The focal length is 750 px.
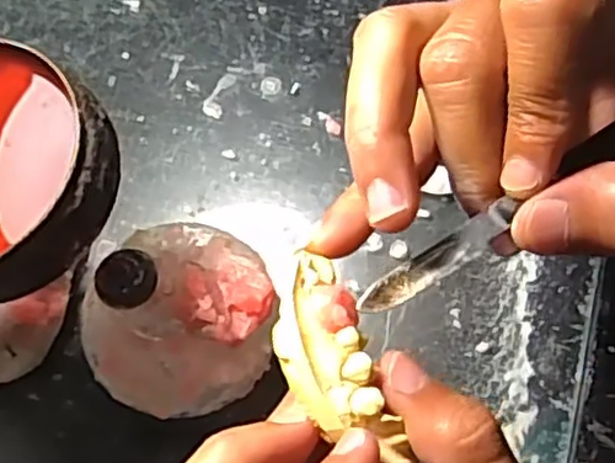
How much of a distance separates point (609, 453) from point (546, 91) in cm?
19.6

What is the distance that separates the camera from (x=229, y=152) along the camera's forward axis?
36.6 cm

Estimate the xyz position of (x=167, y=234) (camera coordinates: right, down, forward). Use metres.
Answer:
(-0.053, 0.002, 0.299)

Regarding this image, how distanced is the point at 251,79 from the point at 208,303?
15.1cm

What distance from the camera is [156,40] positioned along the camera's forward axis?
0.395m

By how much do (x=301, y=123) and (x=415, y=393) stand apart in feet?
0.694

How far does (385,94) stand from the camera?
0.594 feet

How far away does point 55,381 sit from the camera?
1.121ft

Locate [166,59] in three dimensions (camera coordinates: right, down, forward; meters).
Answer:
(-0.069, -0.085, 0.390)

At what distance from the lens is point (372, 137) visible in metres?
0.178

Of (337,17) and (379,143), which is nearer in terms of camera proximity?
(379,143)

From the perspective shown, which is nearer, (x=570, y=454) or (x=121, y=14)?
(x=570, y=454)

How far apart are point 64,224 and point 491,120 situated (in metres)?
0.117

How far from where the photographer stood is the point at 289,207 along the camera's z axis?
0.347m

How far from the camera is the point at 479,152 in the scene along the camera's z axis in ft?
0.606

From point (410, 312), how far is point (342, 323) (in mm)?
156

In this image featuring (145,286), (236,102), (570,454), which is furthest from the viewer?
(236,102)

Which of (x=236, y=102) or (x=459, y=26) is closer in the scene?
(x=459, y=26)

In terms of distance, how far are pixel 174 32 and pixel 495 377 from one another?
0.764ft

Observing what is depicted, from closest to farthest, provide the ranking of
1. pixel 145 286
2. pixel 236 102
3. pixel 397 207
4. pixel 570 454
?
pixel 397 207
pixel 145 286
pixel 570 454
pixel 236 102

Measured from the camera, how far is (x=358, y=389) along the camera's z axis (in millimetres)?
181

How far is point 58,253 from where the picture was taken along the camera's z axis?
0.215 meters

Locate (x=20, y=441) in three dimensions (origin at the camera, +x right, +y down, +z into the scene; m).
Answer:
(-0.123, 0.091, 0.336)
